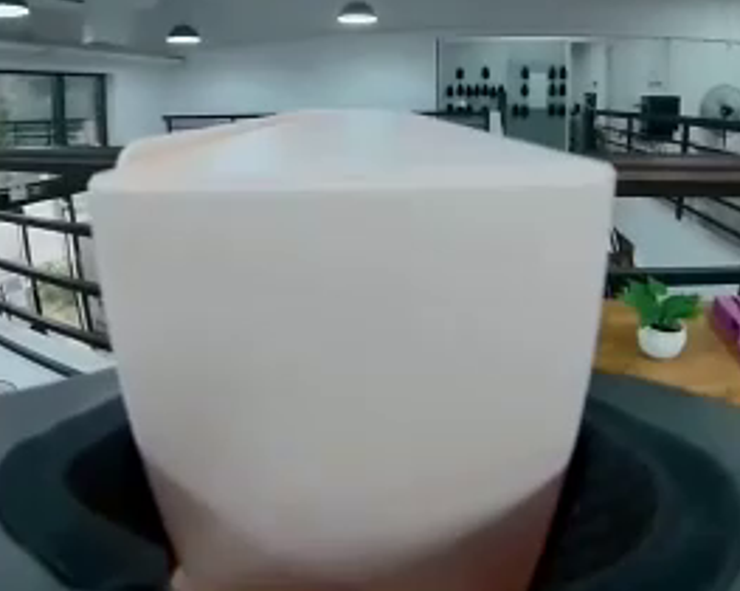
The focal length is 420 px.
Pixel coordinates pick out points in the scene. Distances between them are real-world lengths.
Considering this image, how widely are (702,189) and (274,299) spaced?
861 millimetres

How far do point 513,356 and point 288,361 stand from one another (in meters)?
0.042

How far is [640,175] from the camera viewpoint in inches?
26.11

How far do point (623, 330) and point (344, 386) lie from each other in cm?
63.5

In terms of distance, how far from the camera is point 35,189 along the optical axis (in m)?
5.156

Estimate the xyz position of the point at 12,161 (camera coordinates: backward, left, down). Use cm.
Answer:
(-100.9, 107.5, -31.7)

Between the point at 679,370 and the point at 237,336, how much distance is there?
0.599 meters

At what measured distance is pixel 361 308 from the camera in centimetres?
7.6

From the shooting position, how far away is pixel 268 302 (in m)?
0.075

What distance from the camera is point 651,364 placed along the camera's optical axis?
51.9cm

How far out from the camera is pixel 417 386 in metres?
0.084

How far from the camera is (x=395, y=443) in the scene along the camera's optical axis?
90mm

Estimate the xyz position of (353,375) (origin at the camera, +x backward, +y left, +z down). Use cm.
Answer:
(-8.2, 0.3, 1.5)

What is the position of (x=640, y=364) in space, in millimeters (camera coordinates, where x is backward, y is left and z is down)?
(-523, -344, 107)

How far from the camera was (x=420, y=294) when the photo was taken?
0.246ft

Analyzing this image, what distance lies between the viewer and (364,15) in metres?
4.516
